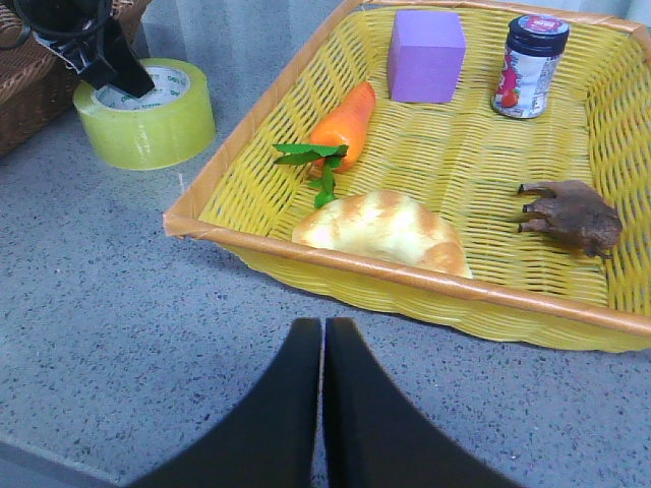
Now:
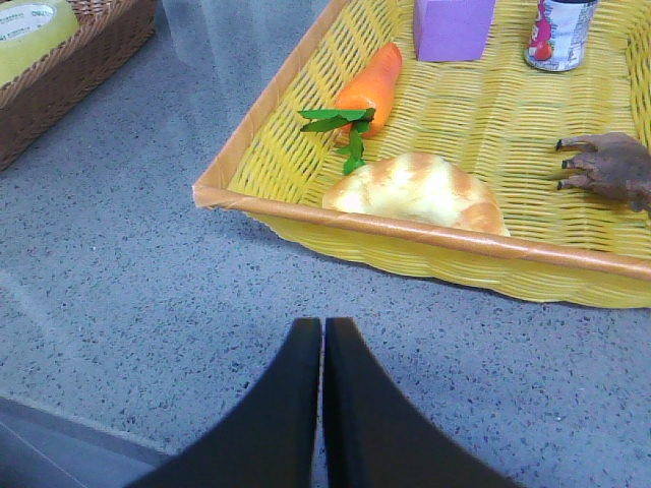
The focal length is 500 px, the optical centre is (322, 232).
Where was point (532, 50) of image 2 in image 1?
[499, 97]
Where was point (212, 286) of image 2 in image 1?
[177, 314]
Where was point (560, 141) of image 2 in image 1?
[522, 186]
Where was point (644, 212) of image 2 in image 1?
[598, 258]
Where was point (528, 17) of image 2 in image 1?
[496, 65]
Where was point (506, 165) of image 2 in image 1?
[470, 205]
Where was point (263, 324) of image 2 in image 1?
[228, 355]
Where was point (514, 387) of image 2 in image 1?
[471, 425]
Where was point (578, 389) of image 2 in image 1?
[532, 429]
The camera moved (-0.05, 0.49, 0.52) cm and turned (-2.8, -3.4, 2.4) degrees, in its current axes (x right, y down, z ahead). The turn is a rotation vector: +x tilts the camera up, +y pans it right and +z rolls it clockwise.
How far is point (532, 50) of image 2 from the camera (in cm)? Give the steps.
Same point in image 1: (499, 97)
Lens distortion: small
Corrected for the turn = (499, 97) rotated by (2.8, 3.4, -2.4) degrees = (530, 59)
Disparity in y = 59 - 50 = 9 px, too small to triangulate
Depth: about 43.7 cm
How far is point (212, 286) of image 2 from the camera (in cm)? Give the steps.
Same point in image 1: (177, 314)
Lens distortion: small
Corrected for the turn = (177, 314) rotated by (2.8, 3.4, -2.4) degrees = (212, 293)
Disparity in y = 293 - 286 = 7 px, too small to triangulate
Depth: about 31.9 cm
